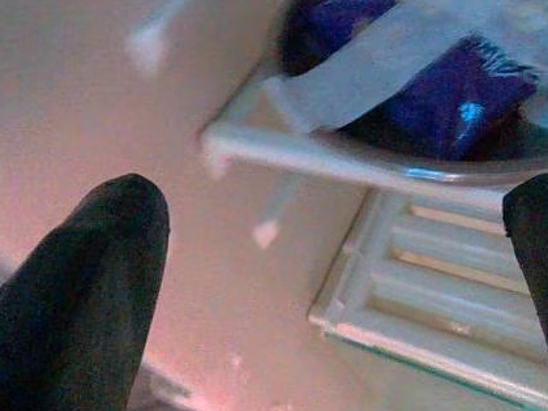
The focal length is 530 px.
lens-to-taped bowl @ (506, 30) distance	16.0 centimeters
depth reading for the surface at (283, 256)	32.3 centimeters
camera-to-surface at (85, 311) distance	6.5 centimeters
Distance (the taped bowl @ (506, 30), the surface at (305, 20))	8.0 centimeters
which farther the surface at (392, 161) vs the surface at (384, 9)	the surface at (384, 9)
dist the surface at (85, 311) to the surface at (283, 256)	26.0 centimeters
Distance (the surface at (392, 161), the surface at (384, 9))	6.5 centimeters
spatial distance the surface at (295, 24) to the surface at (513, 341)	19.9 centimeters
